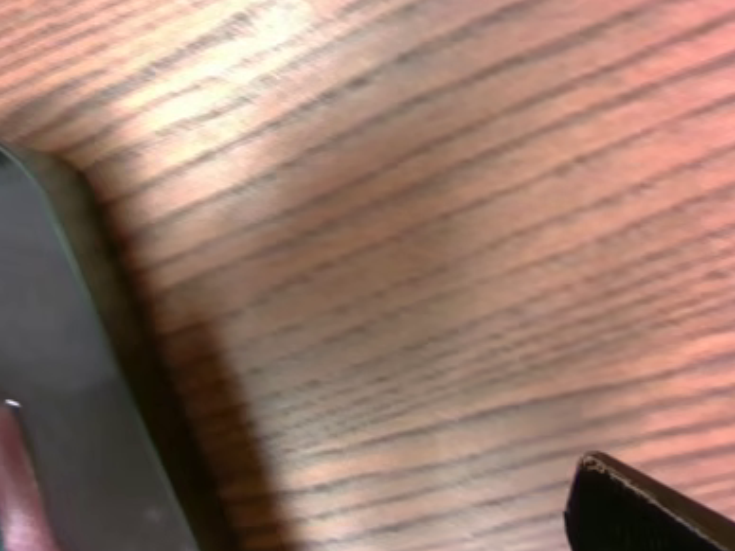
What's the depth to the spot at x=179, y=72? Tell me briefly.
Somewhere near 152 mm.
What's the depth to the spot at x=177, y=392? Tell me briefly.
Somewhere near 171 mm.
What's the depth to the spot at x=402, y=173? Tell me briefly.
Somewhere near 163 mm.
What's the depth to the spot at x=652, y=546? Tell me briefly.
Somewhere near 82 mm.
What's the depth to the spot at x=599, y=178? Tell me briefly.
Somewhere near 168 mm.
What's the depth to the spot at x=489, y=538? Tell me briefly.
Somewhere near 190 mm.
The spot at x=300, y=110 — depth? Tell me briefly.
It's roughly 157 mm from the lens.
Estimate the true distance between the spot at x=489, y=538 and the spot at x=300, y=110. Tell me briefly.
It comes to 135 mm.
